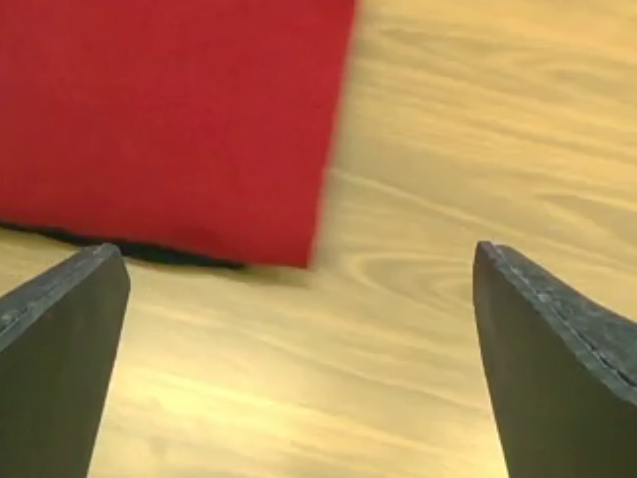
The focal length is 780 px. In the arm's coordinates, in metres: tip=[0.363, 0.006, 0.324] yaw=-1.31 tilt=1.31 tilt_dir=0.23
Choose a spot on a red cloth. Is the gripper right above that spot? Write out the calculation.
Red cloth: pixel (131, 74)
Where the gripper would land: (262, 430)
Offset right in the picture ≈ -0.084 m
Offset up in the picture ≈ 0.200 m
Picture right, in the arm's axes = (cos(yaw), sin(yaw)) = (cos(-1.31), sin(-1.31)) = (0.258, -0.966)
Picture up, in the arm's axes = (-sin(yaw), cos(yaw)) = (0.966, 0.258)
Move = offset right · picture right + offset up · picture up = -0.084 · (0.258, -0.966) + 0.200 · (0.966, 0.258) = (0.172, 0.133) m
Goal = tip + move = (0.363, 0.006) + (0.172, 0.133) = (0.535, 0.139) m
Length of the move = √(0.172² + 0.133²) = 0.217 m
Lined up (within 0.02 m)? 0.217 ≥ 0.02, so no
